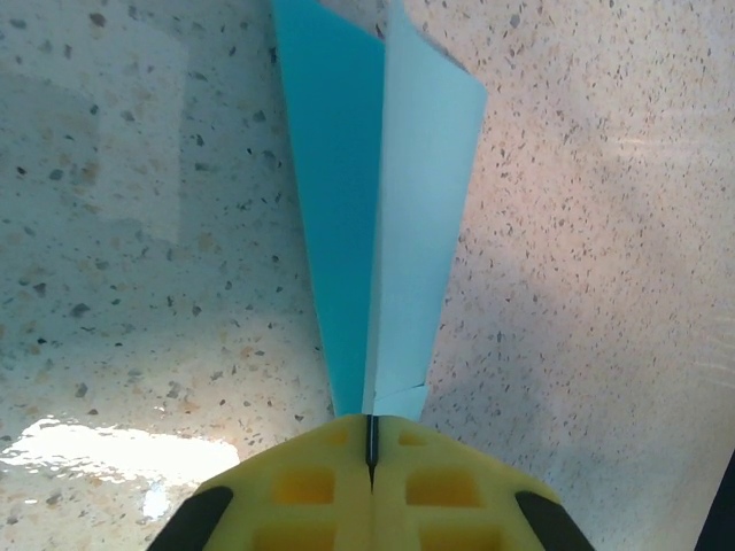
Point x=626, y=183 nearer to the lens than point x=542, y=28?
No

Can you tell how far point x=637, y=137 is from the camera? Tell me briefly.
The camera sees point x=637, y=137 at a depth of 219 mm.

Guess how far point x=699, y=496 is from the lens. Tell me briefly.
Looking through the camera, point x=699, y=496 is about 496 mm away.

I want to know how far point x=179, y=411 is from the camera. Tell me briefly.
Point x=179, y=411 is at a depth of 111 mm.

